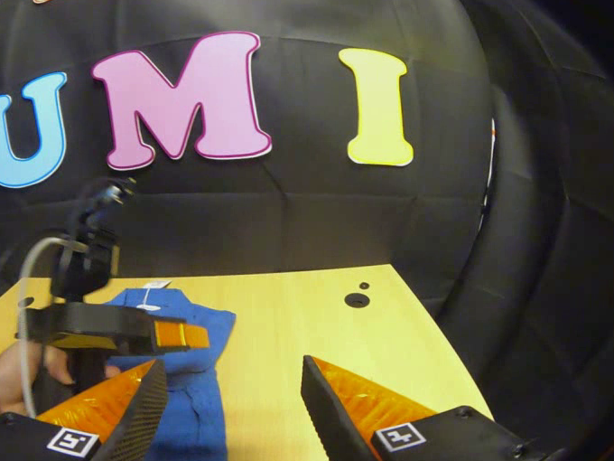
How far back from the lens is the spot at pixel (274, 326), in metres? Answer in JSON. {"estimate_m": 0.519}
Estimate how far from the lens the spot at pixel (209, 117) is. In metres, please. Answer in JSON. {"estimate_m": 0.514}
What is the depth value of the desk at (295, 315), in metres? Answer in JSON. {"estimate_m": 0.559}
